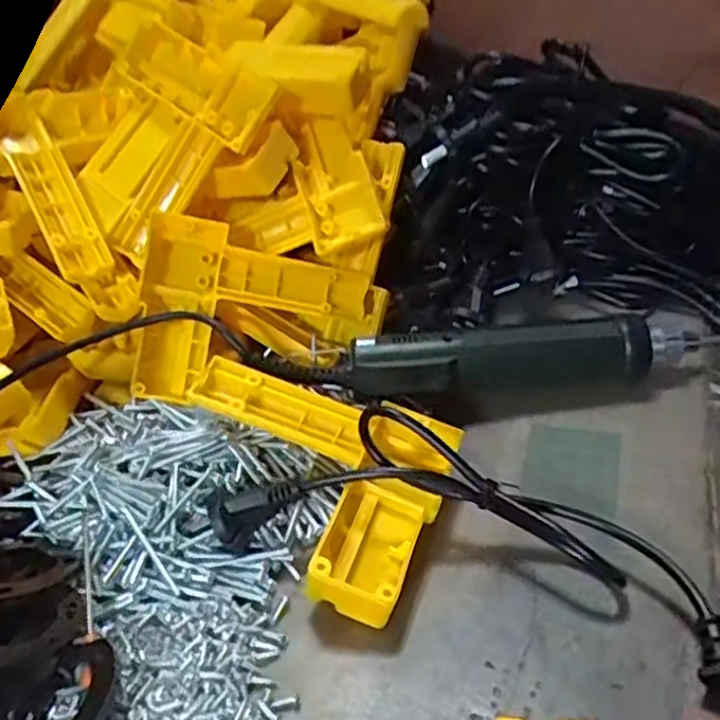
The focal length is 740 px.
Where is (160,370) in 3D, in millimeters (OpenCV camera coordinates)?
(-128, 6, 474)

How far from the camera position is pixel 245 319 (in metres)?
0.50

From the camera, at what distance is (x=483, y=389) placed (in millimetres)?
451

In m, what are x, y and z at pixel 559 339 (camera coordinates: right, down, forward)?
(0.120, -0.012, 0.443)

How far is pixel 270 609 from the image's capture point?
14.16 inches

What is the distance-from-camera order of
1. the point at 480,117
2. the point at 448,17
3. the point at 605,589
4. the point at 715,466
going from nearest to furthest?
1. the point at 605,589
2. the point at 715,466
3. the point at 480,117
4. the point at 448,17

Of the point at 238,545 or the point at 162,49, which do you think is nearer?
the point at 238,545

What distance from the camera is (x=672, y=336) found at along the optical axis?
1.512 feet

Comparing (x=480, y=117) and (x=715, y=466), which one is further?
(x=480, y=117)

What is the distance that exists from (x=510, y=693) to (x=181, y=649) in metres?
0.15

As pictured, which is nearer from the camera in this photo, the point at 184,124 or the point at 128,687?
the point at 128,687

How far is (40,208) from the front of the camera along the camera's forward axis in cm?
48.5

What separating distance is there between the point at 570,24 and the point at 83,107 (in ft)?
1.36

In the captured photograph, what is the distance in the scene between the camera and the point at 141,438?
1.408 feet

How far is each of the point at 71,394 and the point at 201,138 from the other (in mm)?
195

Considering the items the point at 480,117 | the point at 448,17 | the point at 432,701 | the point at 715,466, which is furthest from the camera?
the point at 448,17

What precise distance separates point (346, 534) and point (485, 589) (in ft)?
0.24

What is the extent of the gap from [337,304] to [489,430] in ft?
0.45

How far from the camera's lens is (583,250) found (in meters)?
0.56

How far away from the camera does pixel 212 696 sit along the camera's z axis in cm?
31.7

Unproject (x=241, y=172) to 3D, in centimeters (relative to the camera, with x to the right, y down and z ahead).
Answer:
(-7.7, -12.3, 48.1)

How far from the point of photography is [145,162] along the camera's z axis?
496 millimetres

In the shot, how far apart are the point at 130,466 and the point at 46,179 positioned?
215 mm
